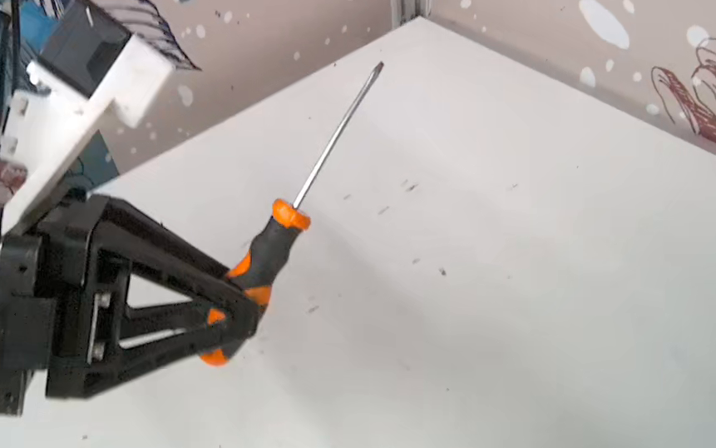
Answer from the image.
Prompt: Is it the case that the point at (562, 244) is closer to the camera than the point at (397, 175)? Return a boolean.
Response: True

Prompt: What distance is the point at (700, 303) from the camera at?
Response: Around 43cm.

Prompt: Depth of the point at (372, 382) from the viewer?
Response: Around 41cm.

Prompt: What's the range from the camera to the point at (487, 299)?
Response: Around 45cm.

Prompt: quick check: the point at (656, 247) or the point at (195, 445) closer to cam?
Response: The point at (195, 445).

